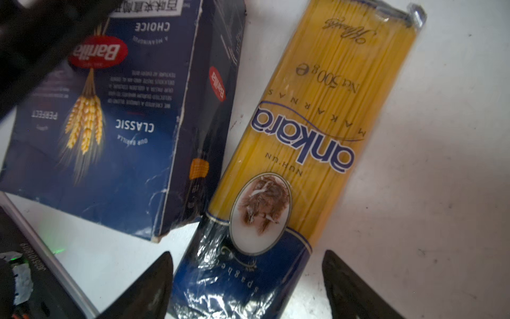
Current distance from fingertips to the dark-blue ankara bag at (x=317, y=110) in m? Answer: Around 0.103 m
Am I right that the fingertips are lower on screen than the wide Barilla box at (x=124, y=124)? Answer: Yes
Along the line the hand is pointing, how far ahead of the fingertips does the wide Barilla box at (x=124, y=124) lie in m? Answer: Around 0.043 m
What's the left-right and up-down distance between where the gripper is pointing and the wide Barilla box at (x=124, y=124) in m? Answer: 0.075 m to the left, then 0.057 m up
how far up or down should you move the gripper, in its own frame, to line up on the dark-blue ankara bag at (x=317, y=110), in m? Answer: 0.060 m up
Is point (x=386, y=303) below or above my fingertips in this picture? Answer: Below
